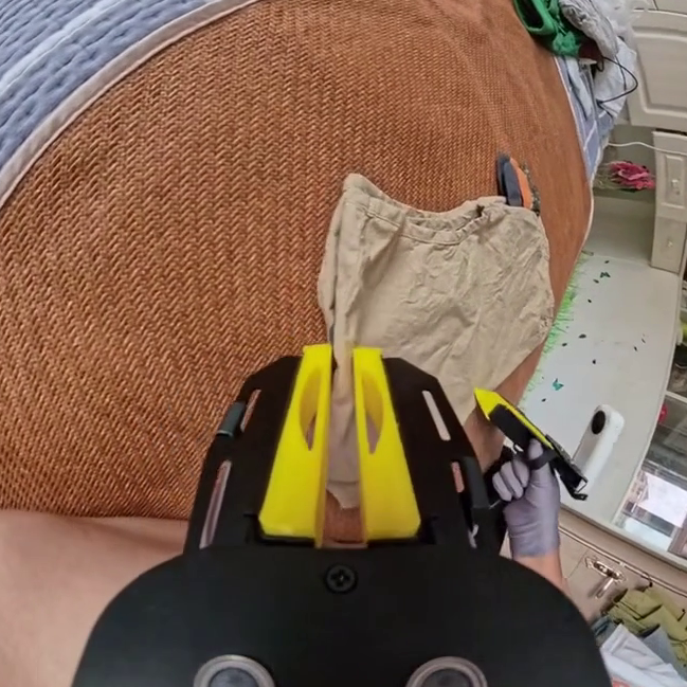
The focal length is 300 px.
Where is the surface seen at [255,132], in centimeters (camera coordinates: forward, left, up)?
(17.3, 6.1, 14.7)

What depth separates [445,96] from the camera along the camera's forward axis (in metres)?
0.27

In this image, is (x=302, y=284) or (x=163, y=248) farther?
(x=302, y=284)

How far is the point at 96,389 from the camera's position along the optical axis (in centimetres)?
15.3

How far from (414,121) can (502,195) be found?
19.8 cm

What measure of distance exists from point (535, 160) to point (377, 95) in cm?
42.8

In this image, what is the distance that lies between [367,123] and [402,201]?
83mm

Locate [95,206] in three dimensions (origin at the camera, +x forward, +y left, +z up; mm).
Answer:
(128, 146, 81)

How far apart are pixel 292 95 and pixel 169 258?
0.15 m

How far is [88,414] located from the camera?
151 mm

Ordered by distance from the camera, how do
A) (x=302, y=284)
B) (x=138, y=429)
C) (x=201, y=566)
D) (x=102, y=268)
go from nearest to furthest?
(x=201, y=566)
(x=102, y=268)
(x=138, y=429)
(x=302, y=284)

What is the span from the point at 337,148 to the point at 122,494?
1.062 feet

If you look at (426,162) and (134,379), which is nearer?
(134,379)

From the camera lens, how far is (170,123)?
138mm

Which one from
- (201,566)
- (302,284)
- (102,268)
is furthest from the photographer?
(302,284)

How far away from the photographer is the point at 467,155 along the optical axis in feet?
1.02

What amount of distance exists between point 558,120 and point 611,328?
1.68 meters

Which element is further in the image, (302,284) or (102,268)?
(302,284)

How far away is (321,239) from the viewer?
0.760 feet

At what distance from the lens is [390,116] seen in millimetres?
230

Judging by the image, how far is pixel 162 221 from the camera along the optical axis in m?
0.16

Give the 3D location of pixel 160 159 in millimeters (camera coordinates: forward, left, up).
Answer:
(143, 113, 114)

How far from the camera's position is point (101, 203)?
0.13m
